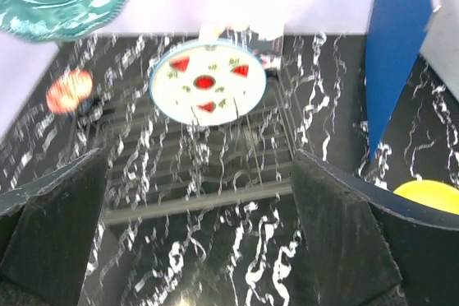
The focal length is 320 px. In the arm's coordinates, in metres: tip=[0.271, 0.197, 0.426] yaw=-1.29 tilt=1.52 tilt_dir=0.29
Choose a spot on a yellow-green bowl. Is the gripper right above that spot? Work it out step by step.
Yellow-green bowl: at (430, 198)
Spot straight below the gripper: (278, 291)
Error right in the image ~ 0.229 m
Error up in the image ~ 0.097 m
Image right, in the arm's axes = (cos(yaw), sin(yaw)) = (cos(-1.29), sin(-1.29)) = (0.277, -0.961)
Image up, in the arm's axes = (-sin(yaw), cos(yaw)) = (0.961, 0.277)
Move = error right * image right + error up * image up = 0.229 * (0.277, -0.961) + 0.097 * (0.961, 0.277) = (0.157, -0.193) m
Goal = tip + move = (0.271, 0.197) + (0.157, -0.193) = (0.428, 0.004) m
Length of the move = sqrt(0.157**2 + (-0.193)**2) = 0.249 m
Lined up (within 0.02 m)? 0.249 >= 0.02, so no
